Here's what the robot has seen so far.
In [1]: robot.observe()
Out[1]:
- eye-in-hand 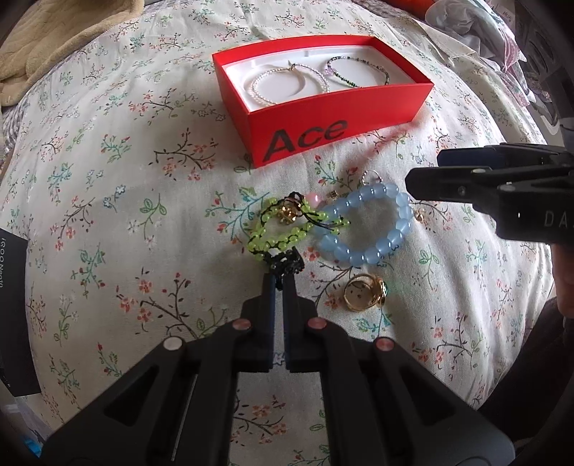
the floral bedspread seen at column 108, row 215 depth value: 135 mm
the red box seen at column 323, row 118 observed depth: 138 mm
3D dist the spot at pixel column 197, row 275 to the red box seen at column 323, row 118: 135 mm
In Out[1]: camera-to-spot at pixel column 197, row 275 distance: 133 mm
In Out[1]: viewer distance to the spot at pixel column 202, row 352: 66 mm
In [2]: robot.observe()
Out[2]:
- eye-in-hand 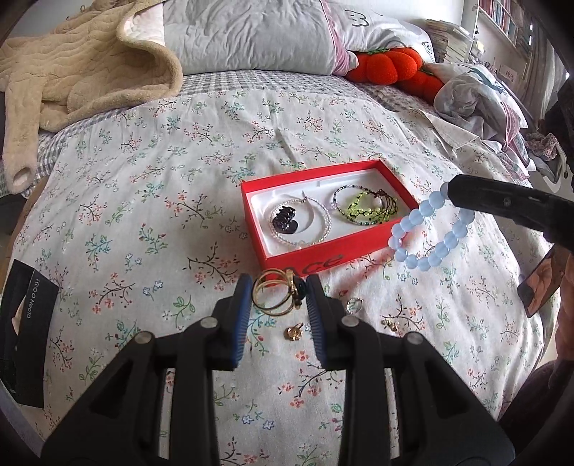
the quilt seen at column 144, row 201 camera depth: 258 mm
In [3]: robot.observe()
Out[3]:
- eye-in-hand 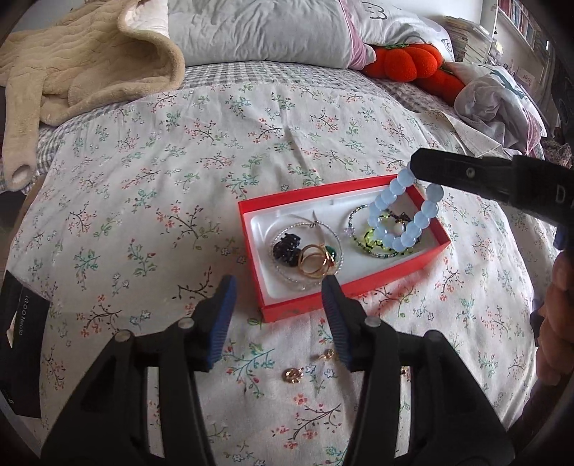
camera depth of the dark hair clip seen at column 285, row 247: 167 mm
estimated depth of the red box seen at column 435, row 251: 158 mm
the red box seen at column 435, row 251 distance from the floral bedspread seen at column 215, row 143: 340 mm
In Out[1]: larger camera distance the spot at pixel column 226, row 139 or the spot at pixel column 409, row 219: The spot at pixel column 226, row 139
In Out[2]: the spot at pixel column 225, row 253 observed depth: 227 mm
